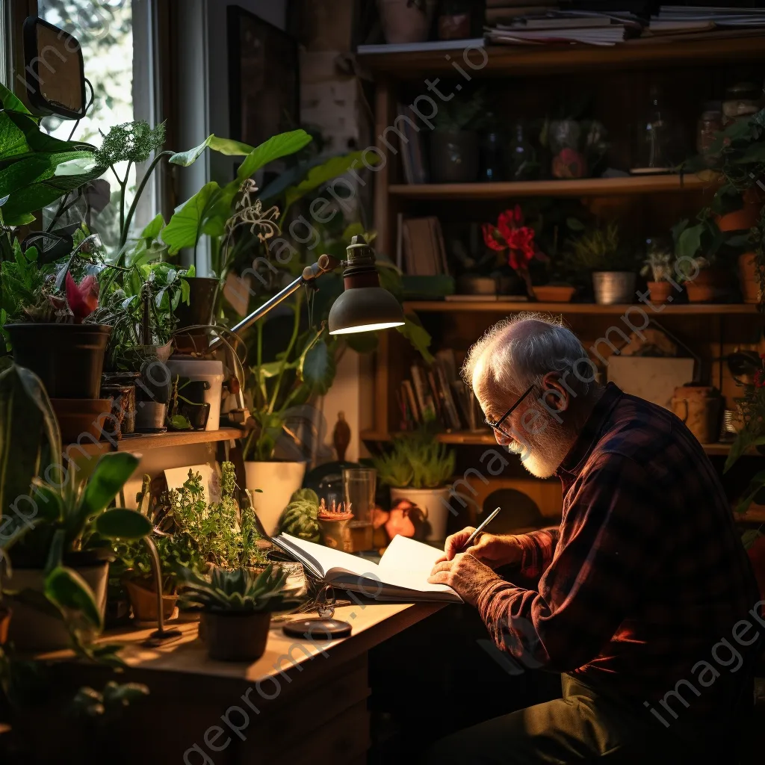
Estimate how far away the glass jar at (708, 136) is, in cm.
304.1
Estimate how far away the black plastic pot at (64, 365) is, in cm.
165.9
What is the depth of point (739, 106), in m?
2.979
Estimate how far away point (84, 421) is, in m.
1.698
